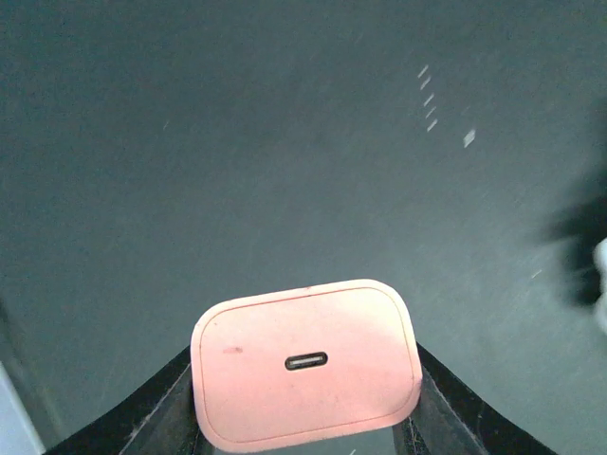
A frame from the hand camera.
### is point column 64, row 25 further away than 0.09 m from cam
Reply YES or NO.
YES

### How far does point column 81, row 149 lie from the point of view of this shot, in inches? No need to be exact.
about 8 in

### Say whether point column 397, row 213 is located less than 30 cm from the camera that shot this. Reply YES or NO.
YES

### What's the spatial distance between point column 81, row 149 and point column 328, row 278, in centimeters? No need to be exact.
about 15 cm

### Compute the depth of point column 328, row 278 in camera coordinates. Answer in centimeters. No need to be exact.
about 21 cm

